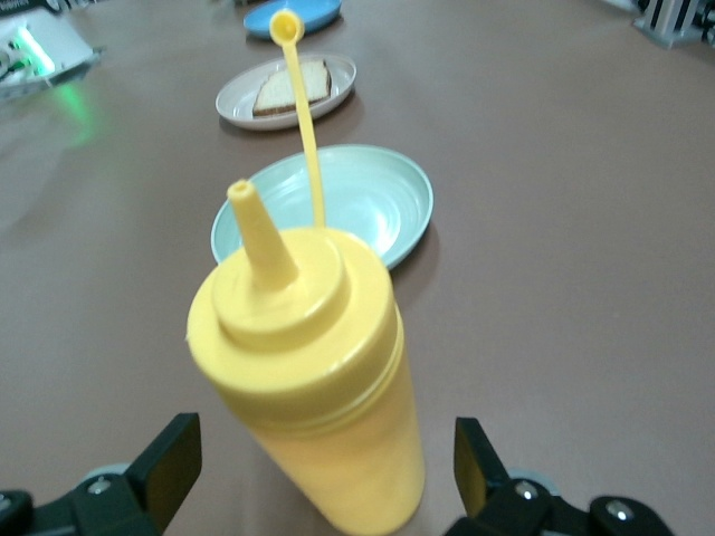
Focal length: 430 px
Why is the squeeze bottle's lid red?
It isn't red; the lid is yellow.

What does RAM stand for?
Random access memory

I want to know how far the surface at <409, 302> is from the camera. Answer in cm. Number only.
32.8

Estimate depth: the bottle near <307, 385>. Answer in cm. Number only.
10.8

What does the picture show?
A yellow squeeze bottle stands between two dark gripper fingers on a grayish-brown table, with plates, a slice of what looks like bread and some equipment behind it.

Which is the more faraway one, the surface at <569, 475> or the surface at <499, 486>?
surface at <569, 475>

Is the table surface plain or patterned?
The table surface looks plain, with no obvious pattern.

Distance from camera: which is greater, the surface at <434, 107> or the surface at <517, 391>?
surface at <434, 107>

